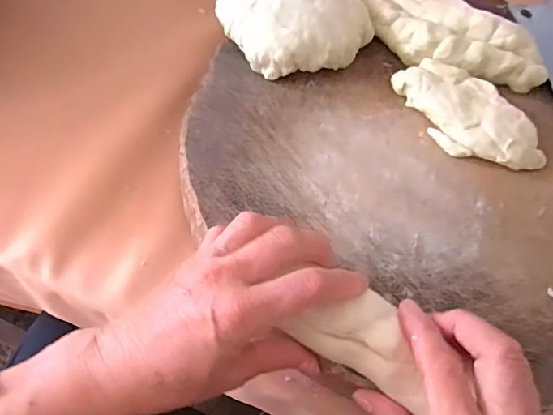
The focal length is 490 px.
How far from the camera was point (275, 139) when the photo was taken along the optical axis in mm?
355

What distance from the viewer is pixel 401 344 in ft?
0.829

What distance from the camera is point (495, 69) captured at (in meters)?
0.394

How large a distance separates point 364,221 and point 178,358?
159 mm

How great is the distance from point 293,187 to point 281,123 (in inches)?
2.19

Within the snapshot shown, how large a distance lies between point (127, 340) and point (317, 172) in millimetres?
175

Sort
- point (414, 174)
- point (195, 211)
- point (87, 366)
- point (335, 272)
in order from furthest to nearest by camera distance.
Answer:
1. point (414, 174)
2. point (195, 211)
3. point (335, 272)
4. point (87, 366)

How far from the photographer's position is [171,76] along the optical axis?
41.7cm

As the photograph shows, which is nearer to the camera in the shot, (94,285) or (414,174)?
(94,285)

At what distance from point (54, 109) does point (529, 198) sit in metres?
0.359

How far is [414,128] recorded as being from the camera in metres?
0.374

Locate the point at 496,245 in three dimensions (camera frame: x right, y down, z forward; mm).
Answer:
(141, 25, 335)

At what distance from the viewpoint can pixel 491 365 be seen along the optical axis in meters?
0.233

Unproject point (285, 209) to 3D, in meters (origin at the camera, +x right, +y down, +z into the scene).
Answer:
(0.005, 0.002, 0.325)

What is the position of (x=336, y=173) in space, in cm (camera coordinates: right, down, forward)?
(4.0, -2.3, 34.7)

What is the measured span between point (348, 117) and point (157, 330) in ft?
0.710

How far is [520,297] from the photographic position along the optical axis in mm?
316

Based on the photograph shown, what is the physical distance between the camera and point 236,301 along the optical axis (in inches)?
8.89

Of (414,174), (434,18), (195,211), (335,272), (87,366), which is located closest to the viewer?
(87,366)

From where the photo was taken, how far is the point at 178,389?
22.5 cm

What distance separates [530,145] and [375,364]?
20.0 centimetres
